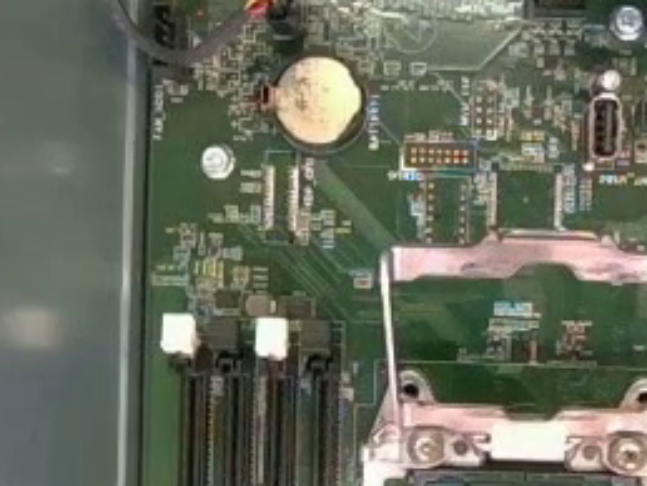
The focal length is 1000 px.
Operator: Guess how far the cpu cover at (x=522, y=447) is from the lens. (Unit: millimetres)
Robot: 221 mm.
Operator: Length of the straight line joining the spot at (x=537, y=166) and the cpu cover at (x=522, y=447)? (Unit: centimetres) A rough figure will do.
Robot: 7 cm.
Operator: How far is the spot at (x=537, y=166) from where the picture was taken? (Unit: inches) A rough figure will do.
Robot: 9 in.
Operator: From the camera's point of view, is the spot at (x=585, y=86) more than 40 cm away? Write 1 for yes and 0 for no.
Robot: 0
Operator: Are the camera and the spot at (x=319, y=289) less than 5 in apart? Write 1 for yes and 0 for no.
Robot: 0
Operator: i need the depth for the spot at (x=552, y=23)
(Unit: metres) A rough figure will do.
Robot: 0.23 m.
